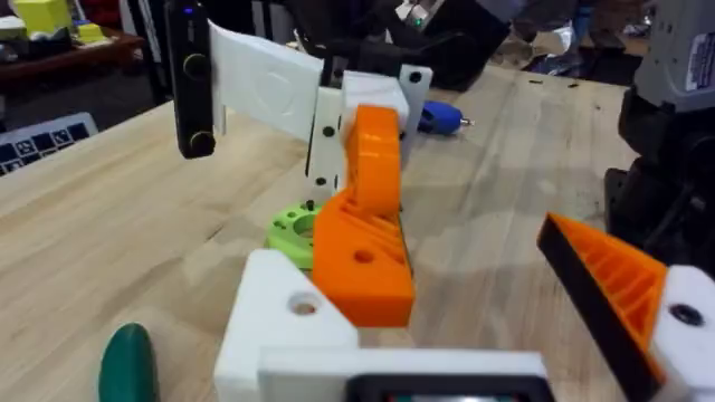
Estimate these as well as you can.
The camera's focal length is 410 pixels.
**The wedge at (363, 228) is how far from the camera?**
Seen from the camera, the wedge at (363, 228) lies at a depth of 17.7 centimetres.

**What distance is point (91, 250) from the camera at?**
Point (91, 250) appears at a camera distance of 41.3 centimetres.

**Is the camera more than 30 centimetres away from the holder at (284, 236)?**
Yes.

**point (580, 137) further than 100 centimetres from cam**
No.

**Please report the distance between the lens and point (351, 150).**
The depth of point (351, 150) is 20.8 centimetres.

**What's the depth to point (417, 254)?**
Looking through the camera, point (417, 254) is about 41.8 centimetres away.

**I'm wondering how far point (459, 51) is from the wedge at (363, 228).**
The segment joining the wedge at (363, 228) and point (459, 51) has a length of 22.6 centimetres.

